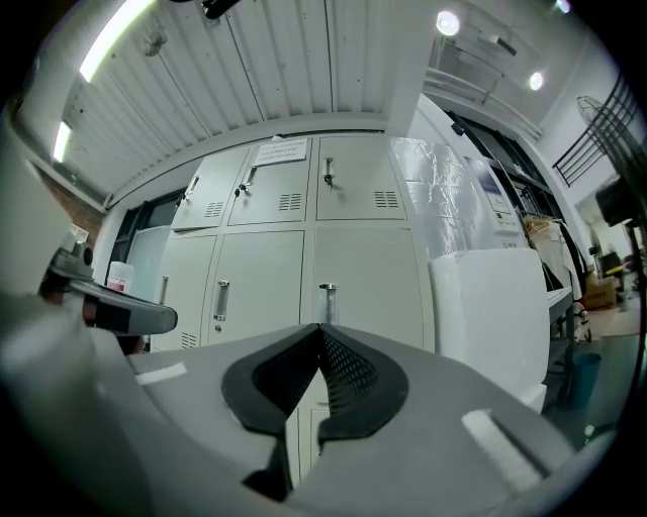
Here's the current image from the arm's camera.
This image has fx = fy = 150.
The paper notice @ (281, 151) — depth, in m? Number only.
0.530

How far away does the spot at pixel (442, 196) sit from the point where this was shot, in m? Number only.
0.498

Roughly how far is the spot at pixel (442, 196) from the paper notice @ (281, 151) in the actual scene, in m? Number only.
0.666

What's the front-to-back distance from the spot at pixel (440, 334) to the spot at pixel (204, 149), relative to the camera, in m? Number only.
1.000

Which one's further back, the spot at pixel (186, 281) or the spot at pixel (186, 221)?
spot at pixel (186, 221)

